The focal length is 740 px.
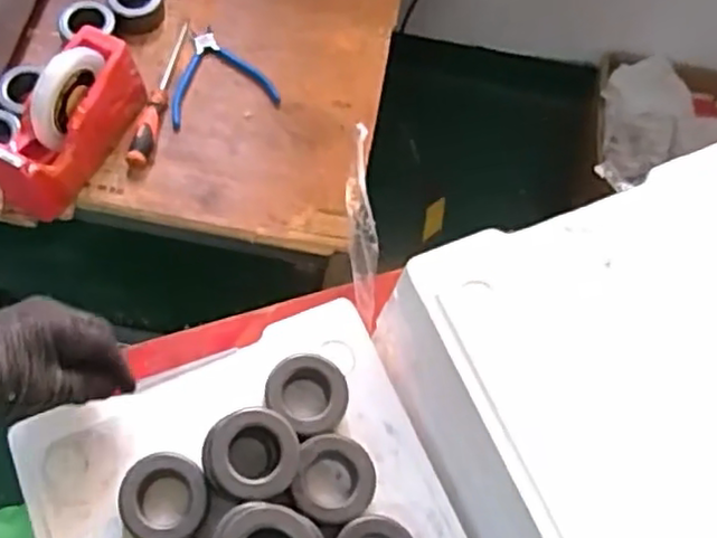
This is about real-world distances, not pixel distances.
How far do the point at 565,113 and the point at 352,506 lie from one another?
50.96 inches

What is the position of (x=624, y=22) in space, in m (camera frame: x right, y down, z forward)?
(0.527, -0.492, 1.535)

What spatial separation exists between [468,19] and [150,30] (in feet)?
2.712

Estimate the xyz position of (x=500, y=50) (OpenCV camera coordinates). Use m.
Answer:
(0.300, -0.466, 1.615)

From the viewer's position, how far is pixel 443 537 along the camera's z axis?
53.9 cm

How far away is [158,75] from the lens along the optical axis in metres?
0.872

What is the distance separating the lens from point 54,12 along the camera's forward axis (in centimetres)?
88.8

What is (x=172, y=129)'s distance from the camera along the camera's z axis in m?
0.854

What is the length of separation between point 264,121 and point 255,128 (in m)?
0.014

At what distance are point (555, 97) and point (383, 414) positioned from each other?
1.225 m

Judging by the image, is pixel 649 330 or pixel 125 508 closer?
pixel 125 508

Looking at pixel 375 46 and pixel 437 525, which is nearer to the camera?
pixel 437 525

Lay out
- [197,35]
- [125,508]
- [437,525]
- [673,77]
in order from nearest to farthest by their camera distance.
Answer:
[125,508] → [437,525] → [197,35] → [673,77]

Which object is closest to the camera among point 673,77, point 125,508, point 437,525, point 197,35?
point 125,508

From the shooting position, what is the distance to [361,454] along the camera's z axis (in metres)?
0.528

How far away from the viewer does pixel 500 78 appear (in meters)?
1.630

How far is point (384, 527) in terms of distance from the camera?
1.675ft

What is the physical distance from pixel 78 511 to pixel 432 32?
4.294 feet

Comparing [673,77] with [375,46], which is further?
[673,77]

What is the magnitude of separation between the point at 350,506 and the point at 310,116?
1.686ft

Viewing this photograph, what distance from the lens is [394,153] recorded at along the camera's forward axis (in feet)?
4.904

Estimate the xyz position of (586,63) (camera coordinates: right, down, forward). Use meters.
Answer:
(0.477, -0.435, 1.616)

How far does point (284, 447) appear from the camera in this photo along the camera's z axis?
49.0 centimetres
